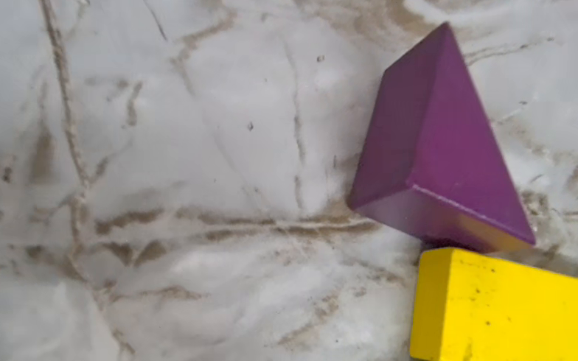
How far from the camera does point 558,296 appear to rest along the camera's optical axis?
0.480 ft

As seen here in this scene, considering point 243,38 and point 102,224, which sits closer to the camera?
point 102,224

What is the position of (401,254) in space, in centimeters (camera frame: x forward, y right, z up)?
(14.7, 3.3, -2.1)

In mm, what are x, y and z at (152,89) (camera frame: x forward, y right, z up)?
(130, -35, 20)

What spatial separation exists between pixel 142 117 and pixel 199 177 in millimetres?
20

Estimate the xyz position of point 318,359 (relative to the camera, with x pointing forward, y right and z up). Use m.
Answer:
(0.132, 0.008, -0.047)

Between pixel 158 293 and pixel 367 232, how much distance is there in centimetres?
6.1

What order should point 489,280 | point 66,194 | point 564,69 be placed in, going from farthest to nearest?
point 564,69 → point 489,280 → point 66,194

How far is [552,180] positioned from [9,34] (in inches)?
6.50

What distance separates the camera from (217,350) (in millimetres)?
123

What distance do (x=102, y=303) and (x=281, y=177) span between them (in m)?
0.056

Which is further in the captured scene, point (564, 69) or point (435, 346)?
point (564, 69)

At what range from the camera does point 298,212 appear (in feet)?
0.453

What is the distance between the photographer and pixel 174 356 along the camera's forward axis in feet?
0.389

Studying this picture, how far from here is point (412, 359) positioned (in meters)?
0.142

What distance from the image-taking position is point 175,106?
132 millimetres

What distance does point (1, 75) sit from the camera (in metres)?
0.118

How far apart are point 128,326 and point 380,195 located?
0.070m

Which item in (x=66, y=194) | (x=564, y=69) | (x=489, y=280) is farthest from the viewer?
(x=564, y=69)

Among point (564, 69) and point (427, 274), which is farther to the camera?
point (564, 69)

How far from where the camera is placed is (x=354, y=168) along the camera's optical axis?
0.147 meters

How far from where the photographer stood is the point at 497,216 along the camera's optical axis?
12.5 cm

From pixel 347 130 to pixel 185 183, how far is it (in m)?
0.049
